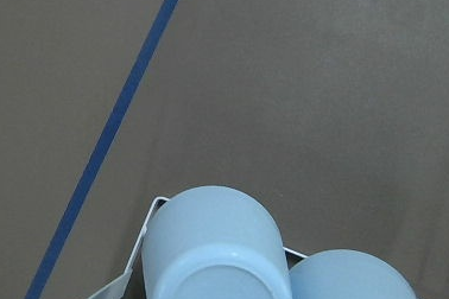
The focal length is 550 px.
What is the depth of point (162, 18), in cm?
40.2
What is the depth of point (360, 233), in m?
0.364
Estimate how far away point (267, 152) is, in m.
0.379
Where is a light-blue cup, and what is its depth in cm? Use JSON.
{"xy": [215, 271], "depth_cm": 21.7}
